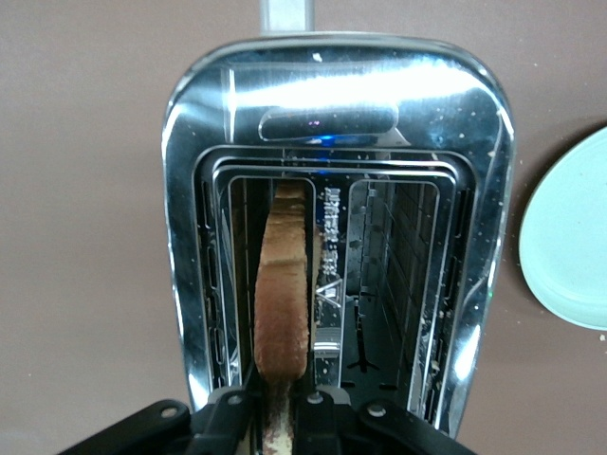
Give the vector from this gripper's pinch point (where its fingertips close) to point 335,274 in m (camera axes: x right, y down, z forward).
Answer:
(0.023, -0.043, 0.004)

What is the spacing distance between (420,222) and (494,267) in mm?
39

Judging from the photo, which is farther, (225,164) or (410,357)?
(410,357)

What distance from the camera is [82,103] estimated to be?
32.6cm

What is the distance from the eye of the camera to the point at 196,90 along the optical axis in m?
0.14

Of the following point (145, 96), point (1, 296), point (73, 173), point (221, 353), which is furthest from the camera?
point (1, 296)

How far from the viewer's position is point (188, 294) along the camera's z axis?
176 millimetres

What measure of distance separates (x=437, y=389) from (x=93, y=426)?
46.3 cm

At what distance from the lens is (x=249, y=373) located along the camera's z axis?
0.14 m

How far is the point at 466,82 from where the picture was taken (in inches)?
5.43

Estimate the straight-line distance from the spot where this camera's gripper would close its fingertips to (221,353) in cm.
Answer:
4.1

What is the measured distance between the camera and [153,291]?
38.7 centimetres

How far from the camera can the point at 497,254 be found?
0.539ft

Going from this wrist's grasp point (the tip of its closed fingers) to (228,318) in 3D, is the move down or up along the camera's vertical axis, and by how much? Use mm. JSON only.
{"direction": "up", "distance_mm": 19}

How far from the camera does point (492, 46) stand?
0.29m

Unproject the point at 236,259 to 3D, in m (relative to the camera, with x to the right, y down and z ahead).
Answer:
(-0.033, 0.013, 0.175)

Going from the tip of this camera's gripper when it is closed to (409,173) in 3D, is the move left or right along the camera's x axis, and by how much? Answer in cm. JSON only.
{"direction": "right", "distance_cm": 5.2}

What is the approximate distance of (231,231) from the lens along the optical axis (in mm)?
167

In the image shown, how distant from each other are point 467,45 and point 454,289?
225mm

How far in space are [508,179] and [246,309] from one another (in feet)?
0.45

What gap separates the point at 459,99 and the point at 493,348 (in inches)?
13.05

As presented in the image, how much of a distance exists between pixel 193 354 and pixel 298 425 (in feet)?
0.34

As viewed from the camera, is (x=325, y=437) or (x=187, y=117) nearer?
(x=325, y=437)

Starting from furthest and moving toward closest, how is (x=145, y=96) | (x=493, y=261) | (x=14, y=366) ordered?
(x=14, y=366)
(x=145, y=96)
(x=493, y=261)

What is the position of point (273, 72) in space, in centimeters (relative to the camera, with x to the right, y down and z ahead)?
(-1.3, -6.1, 14.0)

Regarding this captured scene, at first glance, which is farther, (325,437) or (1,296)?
(1,296)

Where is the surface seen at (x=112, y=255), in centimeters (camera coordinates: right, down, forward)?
(-20.0, 2.5, 37.6)
